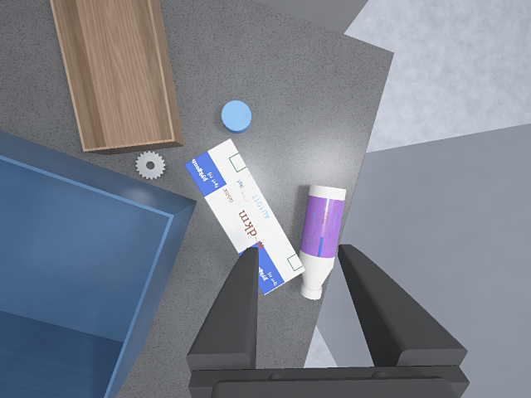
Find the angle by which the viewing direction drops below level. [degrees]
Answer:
81 degrees
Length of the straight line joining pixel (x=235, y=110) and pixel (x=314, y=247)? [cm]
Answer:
21.0 cm
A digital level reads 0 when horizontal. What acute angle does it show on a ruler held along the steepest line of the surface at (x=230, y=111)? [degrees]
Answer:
0 degrees
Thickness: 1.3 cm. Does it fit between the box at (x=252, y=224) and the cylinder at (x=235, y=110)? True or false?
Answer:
true
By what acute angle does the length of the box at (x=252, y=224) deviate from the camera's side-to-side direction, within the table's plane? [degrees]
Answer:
60 degrees
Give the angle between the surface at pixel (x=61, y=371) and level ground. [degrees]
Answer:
90 degrees
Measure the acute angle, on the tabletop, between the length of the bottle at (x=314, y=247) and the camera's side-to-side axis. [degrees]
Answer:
82 degrees
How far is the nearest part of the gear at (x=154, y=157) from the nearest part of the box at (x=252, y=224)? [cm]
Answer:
4.1 cm
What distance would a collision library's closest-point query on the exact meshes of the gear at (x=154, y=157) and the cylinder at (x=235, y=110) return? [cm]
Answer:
9.2 cm
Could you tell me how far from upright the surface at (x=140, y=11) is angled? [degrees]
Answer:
90 degrees
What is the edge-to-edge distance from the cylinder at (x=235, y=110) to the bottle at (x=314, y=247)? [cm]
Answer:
11.8 cm
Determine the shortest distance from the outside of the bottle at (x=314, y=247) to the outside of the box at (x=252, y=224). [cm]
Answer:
1.1 cm
